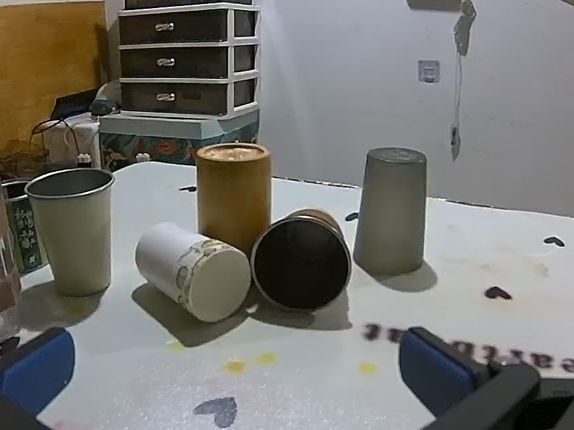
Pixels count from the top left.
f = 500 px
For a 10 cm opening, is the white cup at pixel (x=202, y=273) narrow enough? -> Yes
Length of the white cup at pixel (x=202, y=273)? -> My estimate is 10.8 cm.
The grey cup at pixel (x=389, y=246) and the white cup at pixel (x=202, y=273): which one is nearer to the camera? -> Closer: the white cup
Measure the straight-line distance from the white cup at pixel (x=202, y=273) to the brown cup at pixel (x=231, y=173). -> Close to 9.9 cm.
